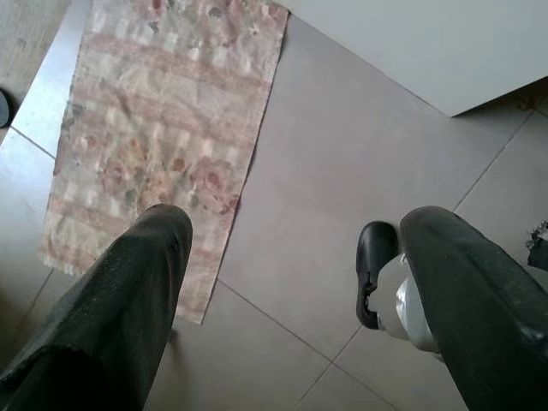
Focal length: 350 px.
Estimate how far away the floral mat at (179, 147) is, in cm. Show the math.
Actual size: about 38.1 cm
Edge pixels: (64, 116), (249, 166)
Size in the image = sqrt((249 - 64)^2 + (166 - 116)^2) = 192 px
Depth = focal length * actual size / size in the image = 350 * 38.1 / 192 = 69.5 cm
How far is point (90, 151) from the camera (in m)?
0.679
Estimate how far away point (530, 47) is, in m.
0.312
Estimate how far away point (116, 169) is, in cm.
67.5
